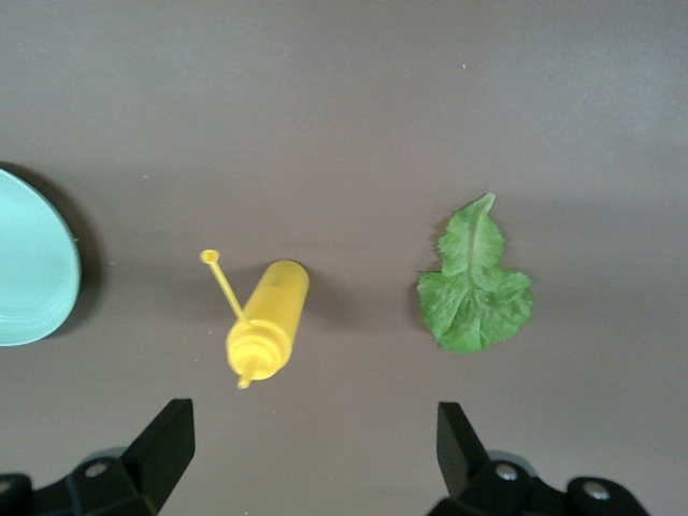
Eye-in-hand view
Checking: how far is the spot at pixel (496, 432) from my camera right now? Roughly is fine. In camera coordinates, the spot at pixel (496, 432) has a depth of 0.50 m.
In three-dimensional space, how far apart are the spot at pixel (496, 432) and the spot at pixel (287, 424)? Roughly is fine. The 3D distance between the spot at pixel (496, 432) and the spot at pixel (287, 424) comes to 0.25 m.
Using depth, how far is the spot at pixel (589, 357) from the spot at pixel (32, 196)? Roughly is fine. The straight-line distance between the spot at pixel (589, 357) and the spot at pixel (32, 196) is 0.61 m.
